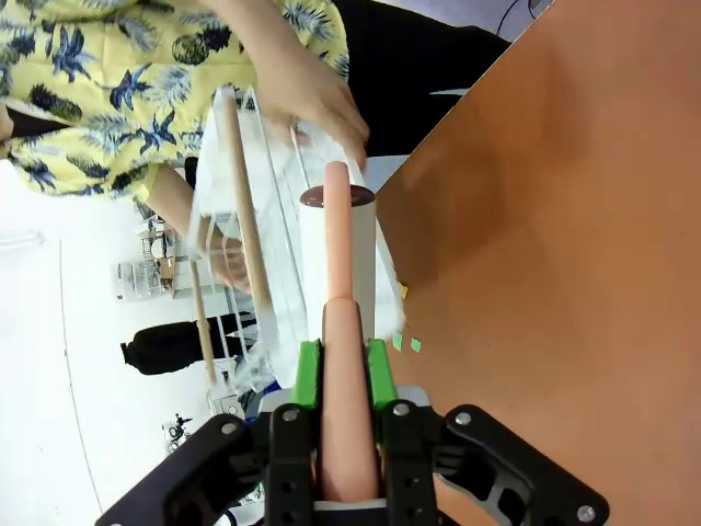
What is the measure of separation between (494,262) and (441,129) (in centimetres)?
19.0

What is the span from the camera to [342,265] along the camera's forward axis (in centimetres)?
16.4

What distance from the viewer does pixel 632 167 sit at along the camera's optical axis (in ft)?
0.935

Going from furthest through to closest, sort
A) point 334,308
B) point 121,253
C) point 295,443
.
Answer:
point 121,253, point 334,308, point 295,443

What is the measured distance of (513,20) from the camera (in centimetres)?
121.4

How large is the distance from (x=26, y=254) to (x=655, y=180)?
20.156ft

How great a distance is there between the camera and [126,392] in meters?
4.448

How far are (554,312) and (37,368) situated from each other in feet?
18.840

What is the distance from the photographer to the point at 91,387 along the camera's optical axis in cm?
423.6

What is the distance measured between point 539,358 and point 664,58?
340 millimetres

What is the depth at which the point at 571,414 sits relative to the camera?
36.8 centimetres

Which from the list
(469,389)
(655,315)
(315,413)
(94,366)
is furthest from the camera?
(94,366)

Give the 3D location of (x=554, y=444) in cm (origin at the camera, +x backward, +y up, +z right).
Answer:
(-38.6, -20.2, 23.5)

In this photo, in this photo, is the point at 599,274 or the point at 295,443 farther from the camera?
the point at 599,274

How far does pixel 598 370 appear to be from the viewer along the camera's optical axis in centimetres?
33.8

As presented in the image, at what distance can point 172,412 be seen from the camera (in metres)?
4.655

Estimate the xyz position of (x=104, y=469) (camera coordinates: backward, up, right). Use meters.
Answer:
(-3.997, -2.612, -3.225)

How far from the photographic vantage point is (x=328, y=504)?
0.083 m

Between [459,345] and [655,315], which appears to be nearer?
[655,315]

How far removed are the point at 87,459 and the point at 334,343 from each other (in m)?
5.672

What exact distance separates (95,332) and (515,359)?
542.9 centimetres

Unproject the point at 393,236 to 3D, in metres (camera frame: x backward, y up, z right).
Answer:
(-0.627, 0.053, 0.067)

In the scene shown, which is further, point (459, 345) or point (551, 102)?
point (459, 345)
